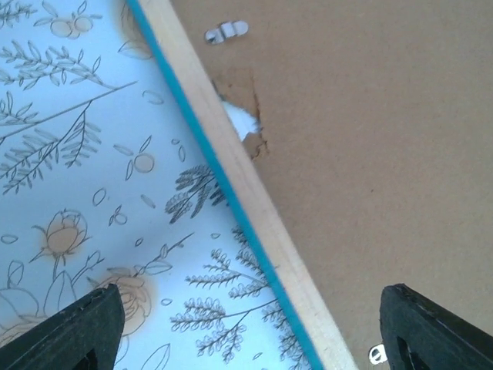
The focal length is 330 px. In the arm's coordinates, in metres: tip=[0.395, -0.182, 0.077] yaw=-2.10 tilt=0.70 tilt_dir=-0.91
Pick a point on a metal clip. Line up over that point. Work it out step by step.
Metal clip: pixel (229, 30)
Spot straight below the gripper: (209, 284)
Offset right in the picture ≈ 0.007 m
Offset up in the picture ≈ 0.125 m
Picture right, in the arm's axes = (cos(yaw), sin(yaw)) = (cos(-2.10), sin(-2.10)) = (-0.505, -0.863)
Picture up, in the arm's axes = (-sin(yaw), cos(yaw)) = (0.863, -0.505)
Move = offset right × picture right + offset up × picture up = 0.007 × (-0.505, -0.863) + 0.125 × (0.863, -0.505) = (0.104, -0.069) m
New position = tip + move = (0.395, -0.182) + (0.104, -0.069) = (0.499, -0.251) m
Distance to move = √(0.104² + (-0.069)²) = 0.125 m
Lined up before the move (within 0.02 m)? 0.125 ≥ 0.02, so no
